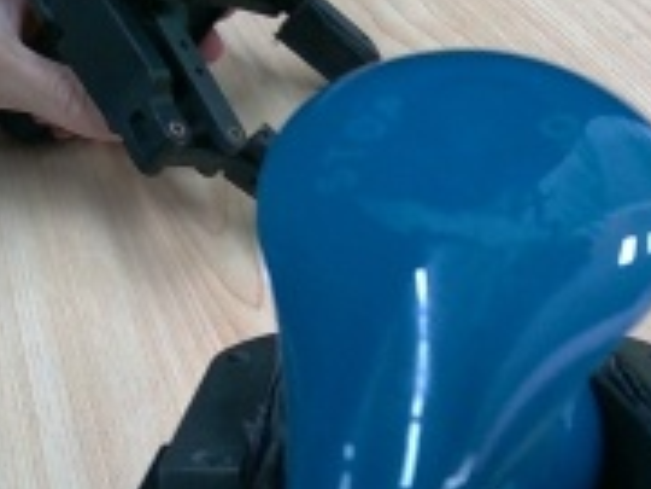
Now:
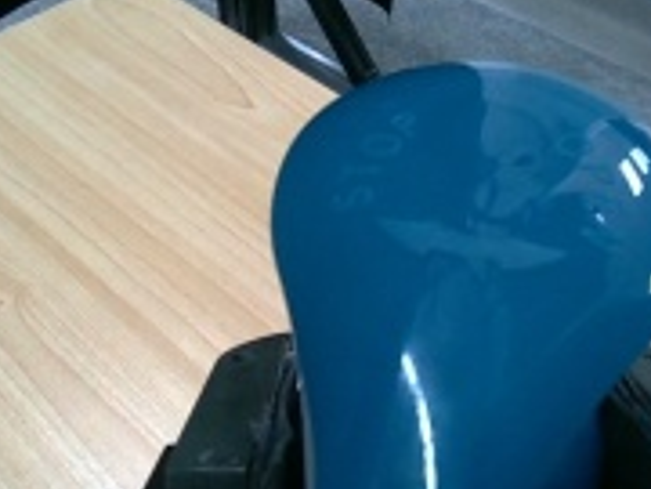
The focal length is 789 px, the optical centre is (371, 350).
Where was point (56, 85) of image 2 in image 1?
out of view
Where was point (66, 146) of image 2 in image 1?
out of view
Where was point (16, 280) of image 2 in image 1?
out of view
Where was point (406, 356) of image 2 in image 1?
moved
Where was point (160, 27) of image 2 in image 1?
out of view
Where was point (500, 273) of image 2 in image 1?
moved
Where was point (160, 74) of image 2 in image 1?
out of view
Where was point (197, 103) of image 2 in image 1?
out of view
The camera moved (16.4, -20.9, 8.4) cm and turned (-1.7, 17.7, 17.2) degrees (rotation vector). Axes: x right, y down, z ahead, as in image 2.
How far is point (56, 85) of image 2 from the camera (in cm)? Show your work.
Match in image 1: out of view, so can't triangulate
Estimated depth ≈ 41.1 cm
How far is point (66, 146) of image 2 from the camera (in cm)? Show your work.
Match in image 1: out of view, so can't triangulate
Estimated depth ≈ 38.5 cm
